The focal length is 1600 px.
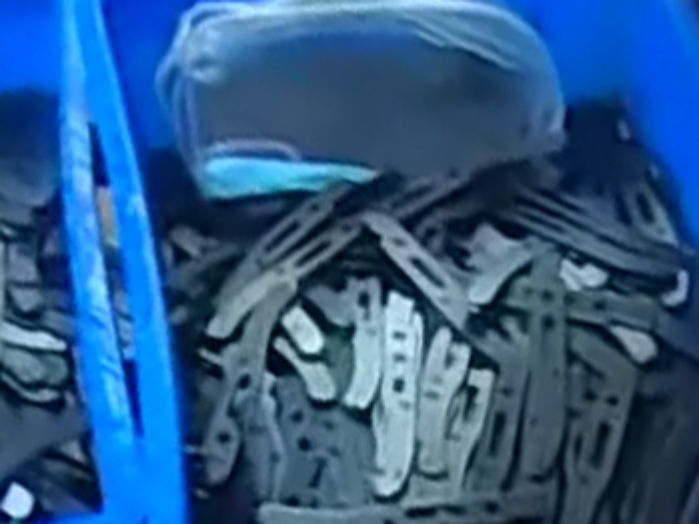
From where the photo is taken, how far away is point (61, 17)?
2.723ft

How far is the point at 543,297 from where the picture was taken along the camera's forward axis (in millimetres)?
761

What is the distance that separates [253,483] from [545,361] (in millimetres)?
150

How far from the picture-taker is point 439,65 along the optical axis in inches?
32.02

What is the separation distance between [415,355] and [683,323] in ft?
0.410

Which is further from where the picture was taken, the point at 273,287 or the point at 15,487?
the point at 273,287

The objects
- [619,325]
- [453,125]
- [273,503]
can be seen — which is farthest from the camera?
[453,125]

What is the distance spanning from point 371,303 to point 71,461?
0.159m

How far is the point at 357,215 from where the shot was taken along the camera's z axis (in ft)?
2.613

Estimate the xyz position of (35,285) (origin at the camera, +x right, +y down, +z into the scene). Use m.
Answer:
(-0.152, 0.011, 0.775)

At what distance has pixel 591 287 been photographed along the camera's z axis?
2.489 ft

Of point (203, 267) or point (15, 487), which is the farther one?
point (203, 267)

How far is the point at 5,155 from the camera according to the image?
82.8 cm

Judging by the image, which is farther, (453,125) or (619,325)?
(453,125)

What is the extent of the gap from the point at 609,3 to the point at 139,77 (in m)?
0.243

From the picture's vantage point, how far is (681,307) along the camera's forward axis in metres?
0.748

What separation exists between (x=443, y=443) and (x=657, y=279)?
0.138m

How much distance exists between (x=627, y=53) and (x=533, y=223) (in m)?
0.101

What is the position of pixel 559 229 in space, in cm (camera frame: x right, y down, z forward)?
(10.4, -1.6, 79.1)

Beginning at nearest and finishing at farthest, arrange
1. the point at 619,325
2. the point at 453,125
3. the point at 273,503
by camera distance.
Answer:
the point at 273,503 < the point at 619,325 < the point at 453,125

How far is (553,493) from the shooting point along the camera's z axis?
2.255 ft

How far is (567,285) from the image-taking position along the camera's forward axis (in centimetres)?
76.2

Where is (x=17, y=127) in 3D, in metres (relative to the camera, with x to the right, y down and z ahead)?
(-0.173, -0.070, 0.838)
